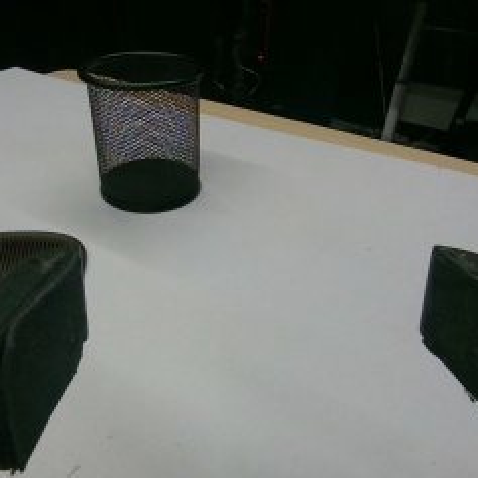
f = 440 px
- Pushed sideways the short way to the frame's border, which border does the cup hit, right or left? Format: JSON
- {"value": "left"}
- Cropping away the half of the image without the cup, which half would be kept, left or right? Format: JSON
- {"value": "left"}
